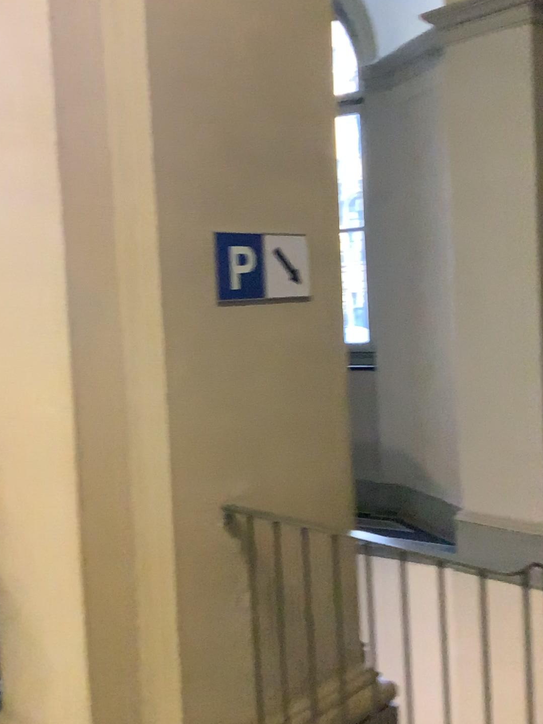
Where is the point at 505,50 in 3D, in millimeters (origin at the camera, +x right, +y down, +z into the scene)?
(1275, -1703, 4278)

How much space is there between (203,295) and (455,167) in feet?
8.76

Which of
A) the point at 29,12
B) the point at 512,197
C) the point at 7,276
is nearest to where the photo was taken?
the point at 29,12

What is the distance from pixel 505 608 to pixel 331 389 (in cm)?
243

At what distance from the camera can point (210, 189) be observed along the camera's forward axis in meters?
2.41

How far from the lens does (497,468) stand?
4.58 metres

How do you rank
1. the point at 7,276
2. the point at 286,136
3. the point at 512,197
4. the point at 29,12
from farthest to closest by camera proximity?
1. the point at 512,197
2. the point at 286,136
3. the point at 7,276
4. the point at 29,12

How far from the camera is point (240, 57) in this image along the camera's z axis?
8.18 ft

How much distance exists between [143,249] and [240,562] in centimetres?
101

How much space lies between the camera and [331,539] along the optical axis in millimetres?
2863

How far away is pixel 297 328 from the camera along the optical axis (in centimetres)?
273

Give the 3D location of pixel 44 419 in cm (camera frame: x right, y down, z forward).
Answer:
(-65, 16, 232)

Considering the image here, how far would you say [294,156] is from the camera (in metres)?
2.68

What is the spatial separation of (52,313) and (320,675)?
1554 millimetres

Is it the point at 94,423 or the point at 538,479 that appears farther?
the point at 538,479

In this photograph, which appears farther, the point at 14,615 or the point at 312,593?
the point at 312,593

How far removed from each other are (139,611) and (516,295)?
2909 millimetres

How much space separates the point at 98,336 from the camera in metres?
2.36

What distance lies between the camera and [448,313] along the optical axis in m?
4.69

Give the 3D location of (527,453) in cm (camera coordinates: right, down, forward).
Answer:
(145, 52, 453)

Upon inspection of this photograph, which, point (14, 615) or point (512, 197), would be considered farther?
point (512, 197)

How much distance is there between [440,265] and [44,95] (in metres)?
3.07

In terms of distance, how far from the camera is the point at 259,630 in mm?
2606
